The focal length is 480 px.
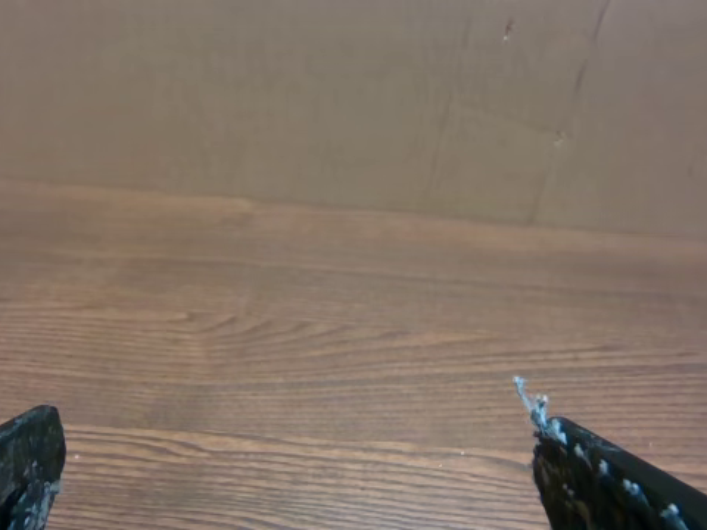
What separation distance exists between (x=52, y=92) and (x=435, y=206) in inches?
19.44

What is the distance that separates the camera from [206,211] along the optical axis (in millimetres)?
565

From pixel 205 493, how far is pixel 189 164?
0.438 metres

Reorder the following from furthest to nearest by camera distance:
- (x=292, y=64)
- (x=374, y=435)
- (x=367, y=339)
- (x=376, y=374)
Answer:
(x=292, y=64), (x=367, y=339), (x=376, y=374), (x=374, y=435)

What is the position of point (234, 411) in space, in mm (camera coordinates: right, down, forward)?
(-79, 97, 310)

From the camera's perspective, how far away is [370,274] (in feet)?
1.601

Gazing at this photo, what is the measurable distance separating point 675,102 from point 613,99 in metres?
0.075

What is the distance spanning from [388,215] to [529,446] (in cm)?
35.9

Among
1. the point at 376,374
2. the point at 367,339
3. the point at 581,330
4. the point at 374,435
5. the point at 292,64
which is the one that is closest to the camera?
the point at 374,435

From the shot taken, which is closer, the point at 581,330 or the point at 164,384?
the point at 164,384

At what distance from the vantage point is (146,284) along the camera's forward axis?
1.369ft

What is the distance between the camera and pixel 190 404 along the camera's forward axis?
308 mm

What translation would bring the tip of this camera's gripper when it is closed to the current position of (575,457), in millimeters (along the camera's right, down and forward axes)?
(48, 0, -8)

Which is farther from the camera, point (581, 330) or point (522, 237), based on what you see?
point (522, 237)

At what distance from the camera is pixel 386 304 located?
1.464ft

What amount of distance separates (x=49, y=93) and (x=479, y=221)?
55.6 cm

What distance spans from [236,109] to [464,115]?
0.900 ft

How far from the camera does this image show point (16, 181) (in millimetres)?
569

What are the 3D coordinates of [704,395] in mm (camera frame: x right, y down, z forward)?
(274, 103, 399)

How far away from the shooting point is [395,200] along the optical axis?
2.084ft

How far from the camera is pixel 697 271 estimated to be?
0.598 meters

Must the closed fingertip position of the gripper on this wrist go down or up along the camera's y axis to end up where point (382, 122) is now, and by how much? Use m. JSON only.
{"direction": "up", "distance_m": 0.206}

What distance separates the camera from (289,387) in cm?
33.6

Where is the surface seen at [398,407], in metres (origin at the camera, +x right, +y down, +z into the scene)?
(0.030, 0.099, 0.337)

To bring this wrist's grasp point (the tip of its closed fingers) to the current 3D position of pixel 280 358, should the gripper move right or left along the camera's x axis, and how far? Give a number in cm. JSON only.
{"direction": "left", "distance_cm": 4.6}

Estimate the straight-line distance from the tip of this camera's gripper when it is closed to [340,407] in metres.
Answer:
0.242

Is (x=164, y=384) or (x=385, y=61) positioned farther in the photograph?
(x=385, y=61)
